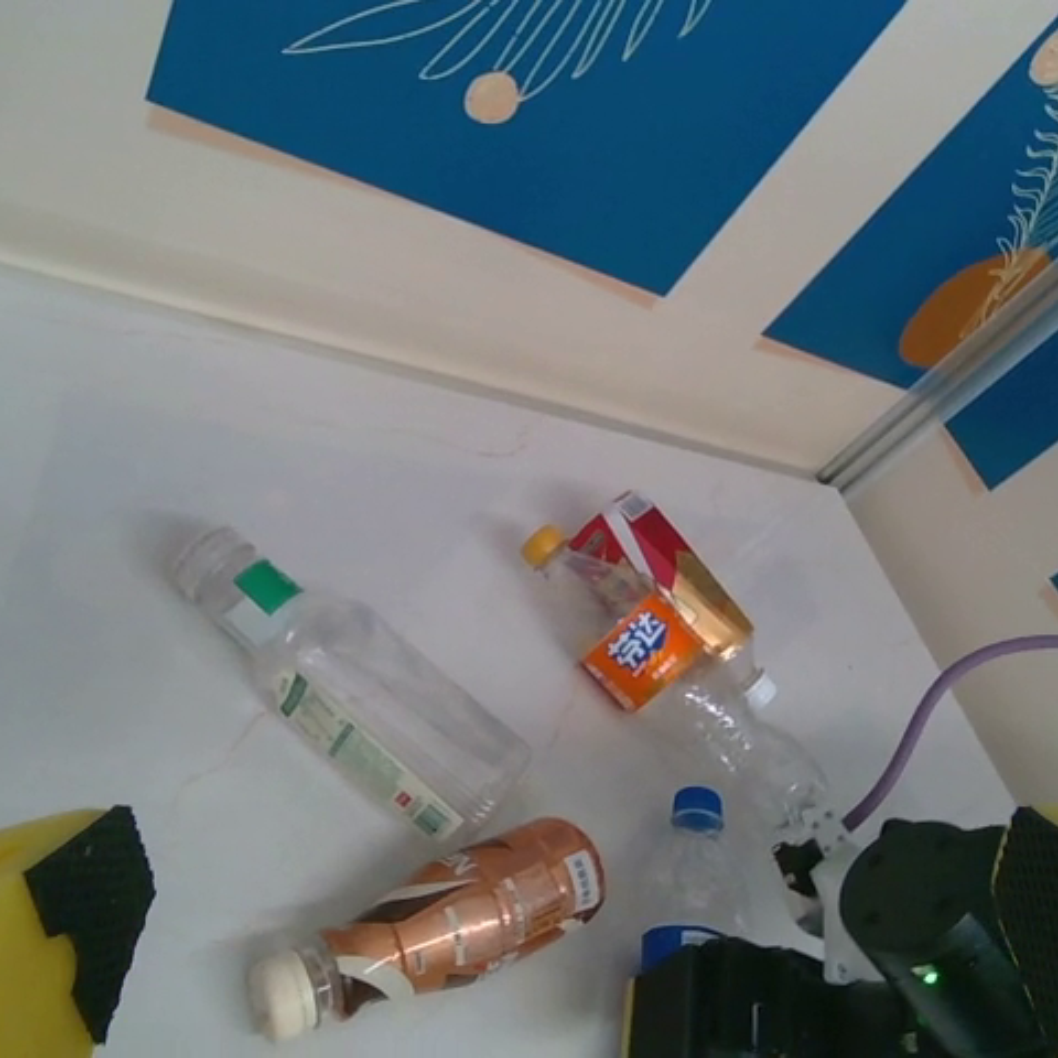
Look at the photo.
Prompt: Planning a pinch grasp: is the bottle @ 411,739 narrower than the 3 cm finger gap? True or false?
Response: False

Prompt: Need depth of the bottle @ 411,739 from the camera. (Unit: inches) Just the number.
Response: 16.4

